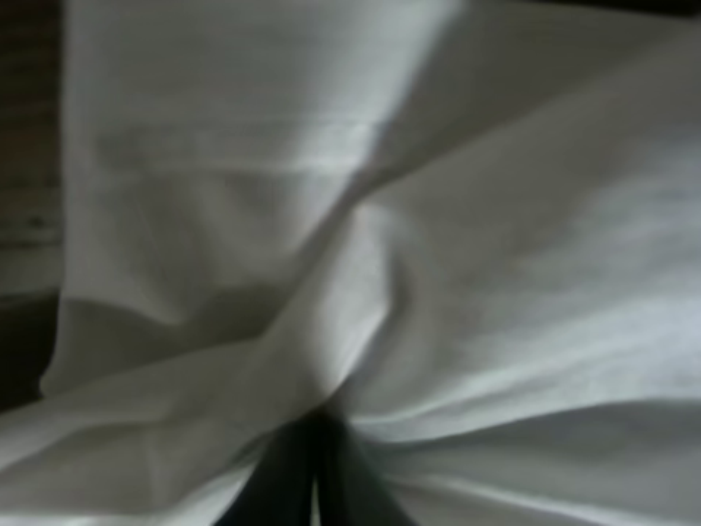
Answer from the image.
the surface at (536, 459) distance from lens (cm):
10.4
viewer distance to the surface at (250, 364) (cm):
8.8
Distance (the surface at (692, 316), the surface at (219, 418)) (cm):
9.0
the surface at (181, 439) distance from lens (cm):
9.6
Distance (the surface at (660, 199), the surface at (536, 459)) (cm):
5.8
